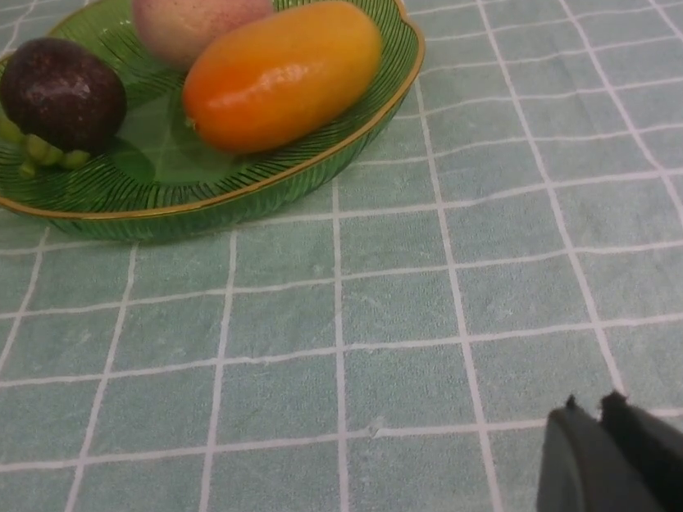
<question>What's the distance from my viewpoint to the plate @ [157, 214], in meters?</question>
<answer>Around 0.304m.</answer>
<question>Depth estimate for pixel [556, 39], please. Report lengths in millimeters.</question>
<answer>It's roughly 437mm from the lens.</answer>
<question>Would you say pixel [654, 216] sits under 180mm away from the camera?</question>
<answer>no</answer>
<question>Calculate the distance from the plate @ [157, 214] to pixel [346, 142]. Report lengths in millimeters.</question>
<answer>Around 86mm.</answer>
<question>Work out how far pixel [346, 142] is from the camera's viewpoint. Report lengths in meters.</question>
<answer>It's roughly 0.323m from the lens.</answer>
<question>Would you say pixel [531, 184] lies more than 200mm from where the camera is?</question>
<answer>yes</answer>
